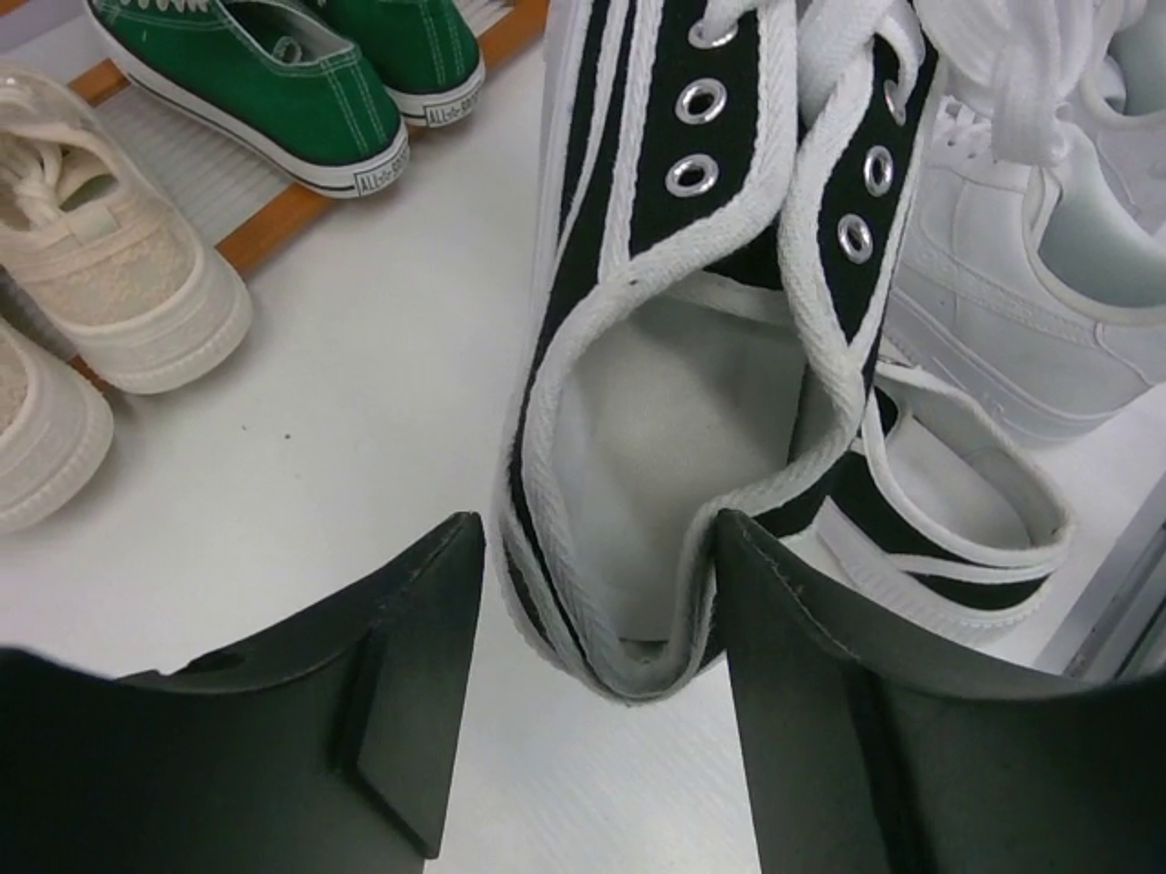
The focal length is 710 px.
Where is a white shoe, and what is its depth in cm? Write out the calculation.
Pixel: (119, 272)
Edges: (25, 289), (146, 181)
Span in the image = sqrt((146 - 25)**2 + (289 - 181)**2) = 162 px
Physical span ~ 6.7 cm
Depth = focal length * physical span / span in the image = 710 * 6.7 / 162 = 29.4 cm
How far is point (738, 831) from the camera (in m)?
0.295
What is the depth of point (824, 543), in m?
0.339
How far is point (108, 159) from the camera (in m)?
0.308
